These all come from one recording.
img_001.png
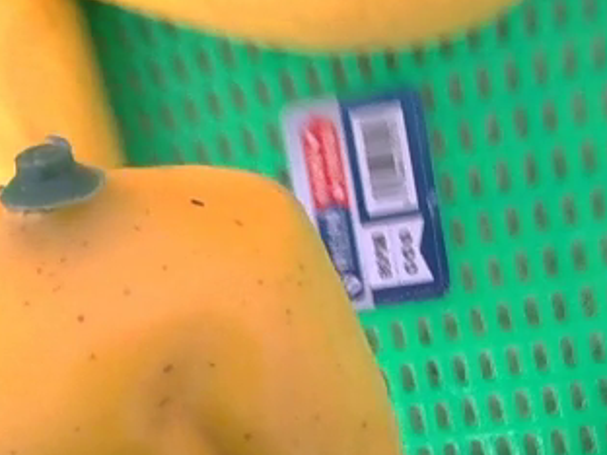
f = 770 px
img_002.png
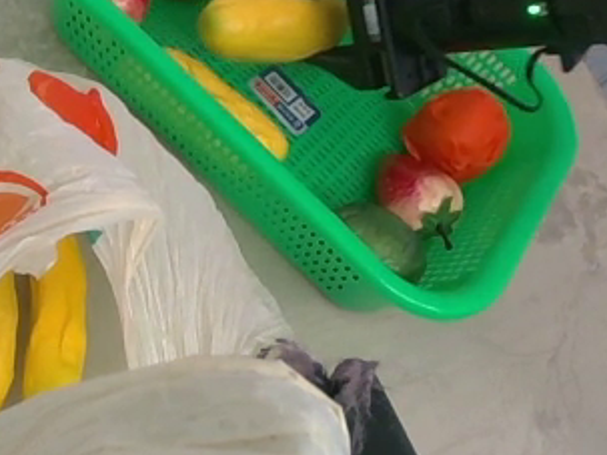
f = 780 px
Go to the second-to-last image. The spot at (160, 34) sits 20.3 cm from the camera.
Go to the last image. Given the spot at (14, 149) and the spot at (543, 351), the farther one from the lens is the spot at (543, 351).
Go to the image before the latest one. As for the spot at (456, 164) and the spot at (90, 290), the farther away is the spot at (456, 164).
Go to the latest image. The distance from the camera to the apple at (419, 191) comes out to 53.5 cm.
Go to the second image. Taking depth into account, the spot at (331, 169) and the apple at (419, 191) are 7.2 cm apart.
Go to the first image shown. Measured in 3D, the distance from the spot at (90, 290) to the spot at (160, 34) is 15.0 cm.
